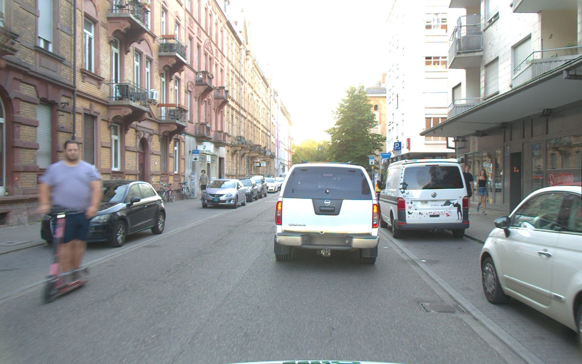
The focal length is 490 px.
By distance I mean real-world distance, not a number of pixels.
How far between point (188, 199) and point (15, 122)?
17.7 m

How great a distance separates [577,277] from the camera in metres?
4.38

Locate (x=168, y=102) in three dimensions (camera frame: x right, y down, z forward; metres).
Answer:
(-7.57, -4.32, 29.14)

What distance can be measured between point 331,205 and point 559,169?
34.0 ft

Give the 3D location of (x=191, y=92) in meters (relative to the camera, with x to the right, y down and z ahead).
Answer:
(-7.39, -5.80, 34.63)

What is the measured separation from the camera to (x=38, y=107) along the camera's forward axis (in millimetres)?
16193

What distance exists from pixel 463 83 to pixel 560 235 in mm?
20014

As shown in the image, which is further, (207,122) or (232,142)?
(232,142)

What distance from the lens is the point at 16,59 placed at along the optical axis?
47.6ft

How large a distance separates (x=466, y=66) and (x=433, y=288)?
59.5 feet

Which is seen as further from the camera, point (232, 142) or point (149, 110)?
point (232, 142)

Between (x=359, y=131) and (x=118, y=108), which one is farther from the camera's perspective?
(x=359, y=131)

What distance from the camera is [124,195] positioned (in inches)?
458

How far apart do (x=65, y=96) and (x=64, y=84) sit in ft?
1.78

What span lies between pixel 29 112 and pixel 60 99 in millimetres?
1881

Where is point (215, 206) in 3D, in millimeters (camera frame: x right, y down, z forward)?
(-4061, 1340, 24941)

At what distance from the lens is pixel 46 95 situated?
16.2 m

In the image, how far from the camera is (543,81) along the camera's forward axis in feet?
38.6

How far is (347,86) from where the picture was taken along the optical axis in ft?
203

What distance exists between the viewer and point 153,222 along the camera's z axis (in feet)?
42.0

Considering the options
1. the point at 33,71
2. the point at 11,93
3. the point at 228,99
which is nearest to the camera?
the point at 11,93

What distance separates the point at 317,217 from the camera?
310 inches

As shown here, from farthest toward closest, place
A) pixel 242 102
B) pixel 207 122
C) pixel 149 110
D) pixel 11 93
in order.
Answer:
pixel 242 102 > pixel 207 122 > pixel 149 110 > pixel 11 93
